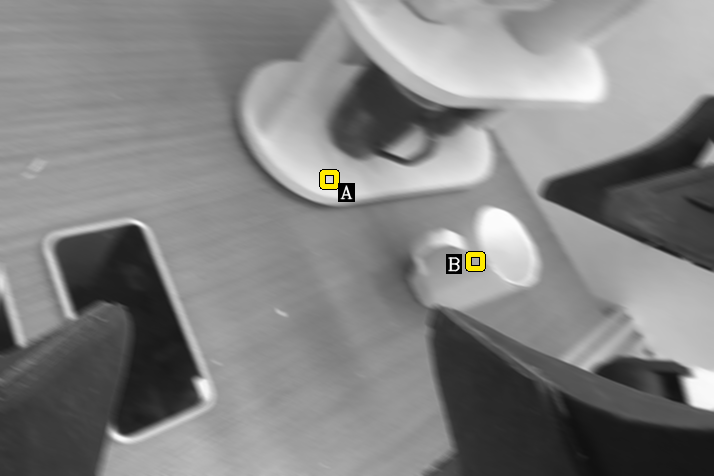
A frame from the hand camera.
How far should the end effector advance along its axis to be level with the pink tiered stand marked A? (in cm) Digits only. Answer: 32.1
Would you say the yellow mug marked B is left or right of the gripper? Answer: right
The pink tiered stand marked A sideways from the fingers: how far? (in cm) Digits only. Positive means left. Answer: -4.7
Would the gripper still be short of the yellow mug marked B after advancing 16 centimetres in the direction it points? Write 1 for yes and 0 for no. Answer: 1
